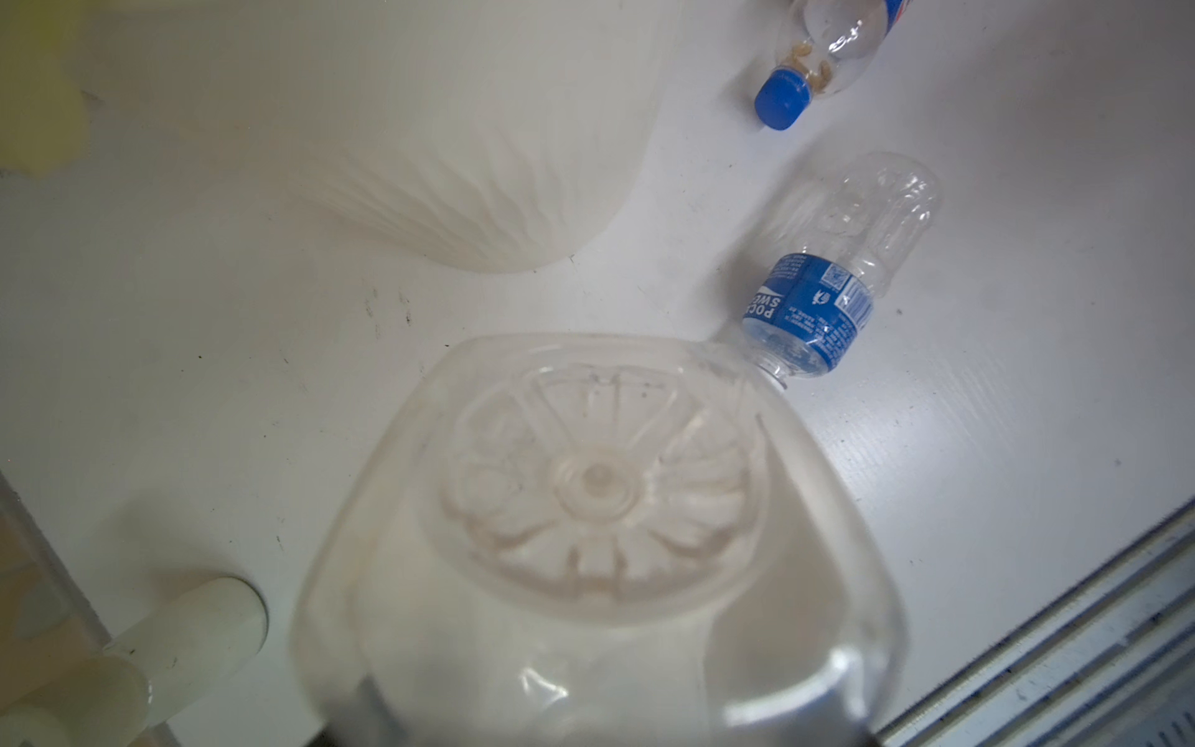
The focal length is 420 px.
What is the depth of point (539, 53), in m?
0.099
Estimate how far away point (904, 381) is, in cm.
29.8
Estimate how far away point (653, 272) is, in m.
0.301
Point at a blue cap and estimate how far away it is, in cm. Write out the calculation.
Pixel: (782, 99)
Edges: (763, 85), (800, 113)
Apparent size = √((800 − 763)² + (113 − 85)²) = 46 px
True size ≈ 2.9 cm
Distance = focal length × true size / apparent size = 420 × 2.9 / 46 = 26.5 cm
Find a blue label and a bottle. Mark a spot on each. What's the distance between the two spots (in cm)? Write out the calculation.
Blue label: at (811, 299), depth ≈ 23.8 cm
Bottle: at (844, 247), depth ≈ 24.0 cm
Difference in the image plane ≈ 3.5 cm
Depth difference = 24.0 − 23.8 = 0.2 cm
Distance = √(difference in the image plane² + depth difference²) = √(3.5² + 0.2²) = 3.5 cm
